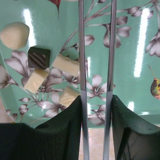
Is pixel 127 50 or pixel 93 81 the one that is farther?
pixel 93 81

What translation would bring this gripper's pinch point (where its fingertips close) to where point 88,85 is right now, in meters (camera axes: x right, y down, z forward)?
(-0.004, -0.011, 0.078)

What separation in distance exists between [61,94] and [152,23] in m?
0.165

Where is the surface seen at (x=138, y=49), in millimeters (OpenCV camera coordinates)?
(83, -43, 194)

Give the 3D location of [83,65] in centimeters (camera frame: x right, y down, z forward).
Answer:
(0.4, -1.4, 14.1)

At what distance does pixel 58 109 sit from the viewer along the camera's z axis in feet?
0.827

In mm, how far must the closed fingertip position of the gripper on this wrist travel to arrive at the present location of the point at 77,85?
82

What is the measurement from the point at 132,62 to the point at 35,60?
13.4cm

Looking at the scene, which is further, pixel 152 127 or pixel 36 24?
pixel 36 24

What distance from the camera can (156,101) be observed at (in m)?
0.236

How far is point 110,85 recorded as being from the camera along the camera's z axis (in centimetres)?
13.3

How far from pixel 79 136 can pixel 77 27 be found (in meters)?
0.131

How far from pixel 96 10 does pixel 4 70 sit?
153 mm

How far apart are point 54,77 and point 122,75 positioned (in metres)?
0.102

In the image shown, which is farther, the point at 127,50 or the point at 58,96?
the point at 58,96

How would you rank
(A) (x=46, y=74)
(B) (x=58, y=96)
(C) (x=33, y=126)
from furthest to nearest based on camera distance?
(C) (x=33, y=126) → (B) (x=58, y=96) → (A) (x=46, y=74)

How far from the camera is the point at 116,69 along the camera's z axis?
8.30 inches

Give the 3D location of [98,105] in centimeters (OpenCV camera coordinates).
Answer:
(3.3, 4.4, 24.4)

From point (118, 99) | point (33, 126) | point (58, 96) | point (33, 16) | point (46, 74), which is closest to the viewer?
point (118, 99)

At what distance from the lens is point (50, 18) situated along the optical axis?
183 millimetres

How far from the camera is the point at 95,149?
30.5 cm

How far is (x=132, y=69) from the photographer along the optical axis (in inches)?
8.23

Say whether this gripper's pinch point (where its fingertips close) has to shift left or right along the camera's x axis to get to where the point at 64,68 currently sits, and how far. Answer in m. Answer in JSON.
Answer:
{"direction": "left", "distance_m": 0.038}

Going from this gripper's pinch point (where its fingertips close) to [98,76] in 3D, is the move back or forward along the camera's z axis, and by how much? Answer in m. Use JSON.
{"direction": "forward", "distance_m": 0.070}

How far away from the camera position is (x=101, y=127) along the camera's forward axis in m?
0.253

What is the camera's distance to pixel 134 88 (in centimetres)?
22.5

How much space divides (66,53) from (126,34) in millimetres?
86
